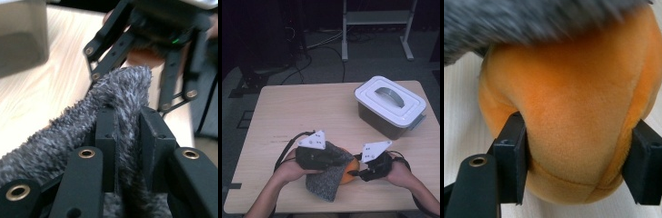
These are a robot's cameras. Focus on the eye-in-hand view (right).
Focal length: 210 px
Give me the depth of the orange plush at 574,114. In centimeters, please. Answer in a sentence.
In this image, the depth of the orange plush at 574,114 is roughly 7.7 centimeters.
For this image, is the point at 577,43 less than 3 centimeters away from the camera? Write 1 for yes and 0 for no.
0
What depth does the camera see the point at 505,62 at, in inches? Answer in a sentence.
Measured from the camera, the point at 505,62 is 3.4 inches away.
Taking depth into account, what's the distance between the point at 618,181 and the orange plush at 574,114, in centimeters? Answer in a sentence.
In the real scene, the point at 618,181 and the orange plush at 574,114 are separated by 3.6 centimeters, point to point.
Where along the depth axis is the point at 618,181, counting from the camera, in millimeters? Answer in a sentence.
The camera sees the point at 618,181 at a depth of 87 millimeters.
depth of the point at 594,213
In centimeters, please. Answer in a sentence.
The z-distance from the camera to the point at 594,213 is 16.2 centimeters.
